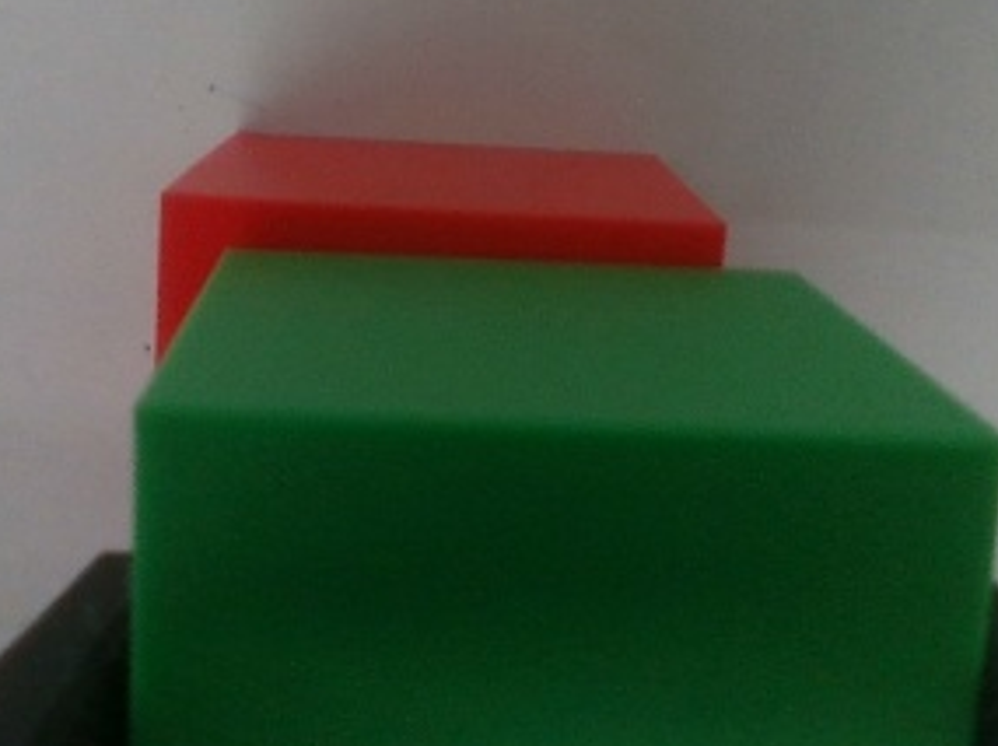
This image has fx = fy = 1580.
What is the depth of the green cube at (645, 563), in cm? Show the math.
Physical size ≈ 5.5 cm
Opposite edges: (134, 563), (992, 563)
Apparent size = 992 − 134 = 858 px
Depth = focal length × physical size / apparent size = 1580 × 5.5 / 858 = 10.1 cm
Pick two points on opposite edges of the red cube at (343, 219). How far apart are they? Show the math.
Physical size ≈ 5.8 cm
Opposite edges: (157, 250), (665, 167)
Apparent size = √((665 − 157)² + (250 − 167)²) = 515 px
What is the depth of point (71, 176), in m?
0.188
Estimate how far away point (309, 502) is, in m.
0.099
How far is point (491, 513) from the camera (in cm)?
10.0
